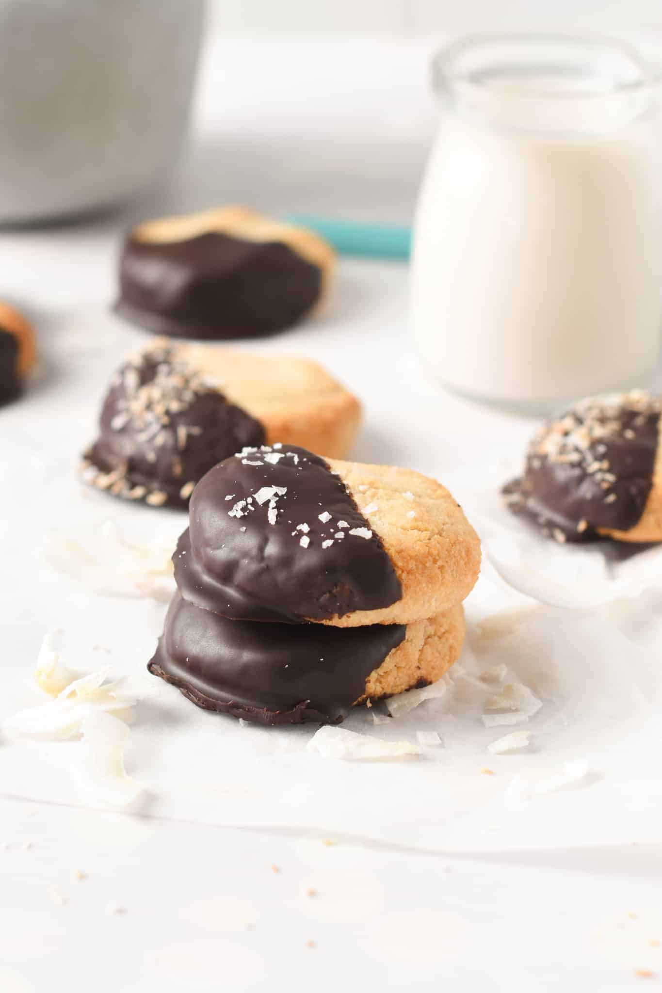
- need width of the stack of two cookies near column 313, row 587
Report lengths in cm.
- I'd say 5.7 centimetres.
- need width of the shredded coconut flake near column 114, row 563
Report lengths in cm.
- I'd say 1.4 centimetres.
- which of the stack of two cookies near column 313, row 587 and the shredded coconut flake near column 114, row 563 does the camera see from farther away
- The shredded coconut flake is further.
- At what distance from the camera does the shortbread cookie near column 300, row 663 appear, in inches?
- It's 12.1 inches away.
